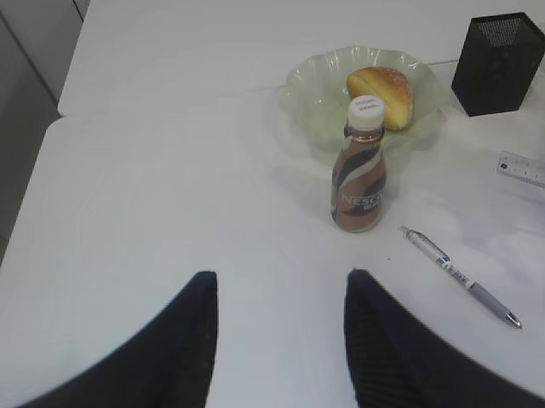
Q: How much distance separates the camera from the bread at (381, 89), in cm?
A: Roughly 55.1 cm from the viewpoint.
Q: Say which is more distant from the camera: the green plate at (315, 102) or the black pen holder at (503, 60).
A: Looks like the green plate.
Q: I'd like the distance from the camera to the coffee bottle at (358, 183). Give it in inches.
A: 16.3 in or so.
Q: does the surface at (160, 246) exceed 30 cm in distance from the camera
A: yes
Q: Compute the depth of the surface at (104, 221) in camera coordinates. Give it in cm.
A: Roughly 52.3 cm from the viewpoint.
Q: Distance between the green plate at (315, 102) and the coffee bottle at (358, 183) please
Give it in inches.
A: Around 9.2 in, point to point.
